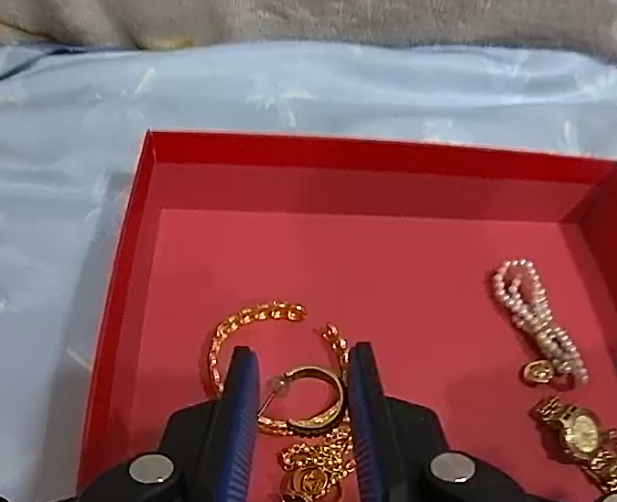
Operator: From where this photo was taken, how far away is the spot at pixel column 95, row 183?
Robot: 10.5 in
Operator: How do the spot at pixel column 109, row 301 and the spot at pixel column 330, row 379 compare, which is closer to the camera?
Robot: The spot at pixel column 109, row 301
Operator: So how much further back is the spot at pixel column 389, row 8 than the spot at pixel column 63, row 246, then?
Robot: 3.7 in
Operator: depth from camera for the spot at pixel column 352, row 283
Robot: 10.1 in
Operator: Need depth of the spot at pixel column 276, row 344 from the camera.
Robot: 9.1 in
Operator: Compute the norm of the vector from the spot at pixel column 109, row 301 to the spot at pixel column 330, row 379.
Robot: 3.7 in
